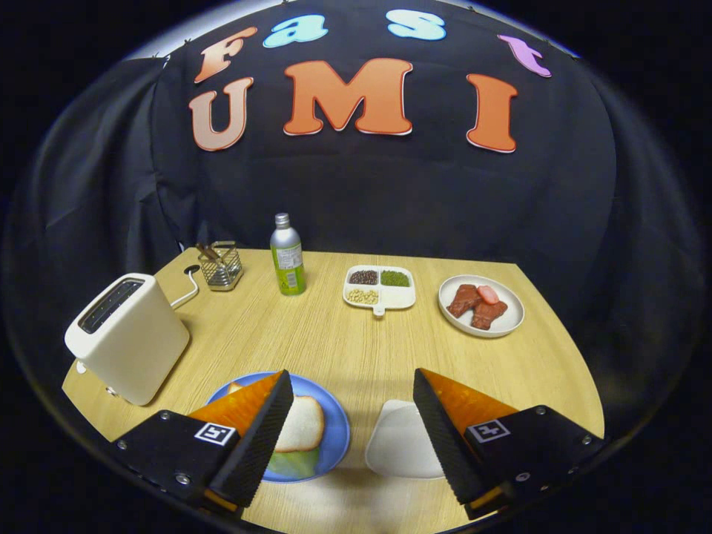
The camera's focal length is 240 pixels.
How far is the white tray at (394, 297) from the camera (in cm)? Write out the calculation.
Physical size ≈ 16.3 cm
Edges: (343, 289), (414, 293)
Size in pixels = √((414 − 343)² + (293 − 289)²) = 71 px
Distance from the camera = focal length × physical size / size in pixels = 240 × 16.3 / 71 = 55.1 cm
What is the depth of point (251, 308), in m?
0.504
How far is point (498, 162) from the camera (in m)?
0.532
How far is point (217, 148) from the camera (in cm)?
66.0
